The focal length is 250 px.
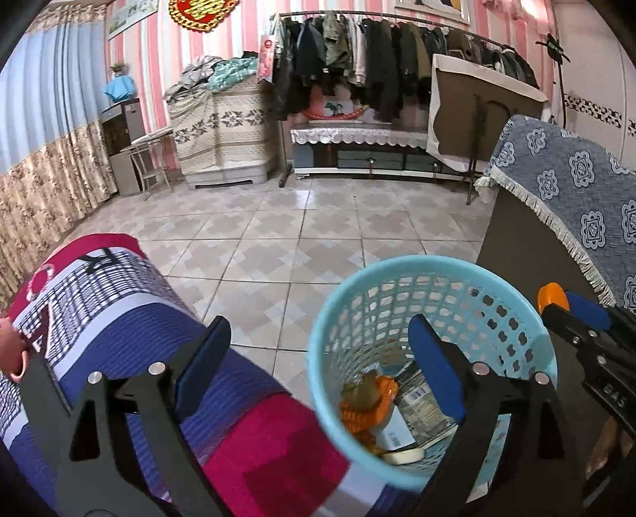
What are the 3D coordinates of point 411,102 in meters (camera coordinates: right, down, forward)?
(0.773, -1.244, 1.640)

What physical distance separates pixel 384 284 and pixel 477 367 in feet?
0.69

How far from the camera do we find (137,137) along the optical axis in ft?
5.88

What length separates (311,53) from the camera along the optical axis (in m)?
1.19

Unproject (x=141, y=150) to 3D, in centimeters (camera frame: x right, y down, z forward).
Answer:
(-170.8, -99.5, 177.6)

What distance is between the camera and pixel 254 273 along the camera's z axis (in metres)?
1.01

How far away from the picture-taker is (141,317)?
0.654 feet

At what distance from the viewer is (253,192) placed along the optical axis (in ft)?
5.58

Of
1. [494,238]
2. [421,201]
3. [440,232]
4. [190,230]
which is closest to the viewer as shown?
[494,238]

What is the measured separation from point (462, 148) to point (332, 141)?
93.7 centimetres

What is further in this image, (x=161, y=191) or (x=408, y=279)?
(x=161, y=191)

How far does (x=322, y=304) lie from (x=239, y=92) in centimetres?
149.7

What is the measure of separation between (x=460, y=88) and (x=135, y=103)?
2860 mm

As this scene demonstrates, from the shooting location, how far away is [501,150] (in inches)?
19.52

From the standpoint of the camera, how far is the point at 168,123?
1888 millimetres

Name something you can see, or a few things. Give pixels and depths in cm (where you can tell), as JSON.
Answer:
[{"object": "light blue mesh basket", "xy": [330, 318]}, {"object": "clothes rack", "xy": [379, 14]}, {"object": "bed", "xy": [119, 318], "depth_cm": 18.9}, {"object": "brown crumpled paper wad", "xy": [360, 392], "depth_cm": 28.2}]

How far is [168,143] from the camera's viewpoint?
1824 mm

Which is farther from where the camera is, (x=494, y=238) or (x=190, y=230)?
(x=190, y=230)
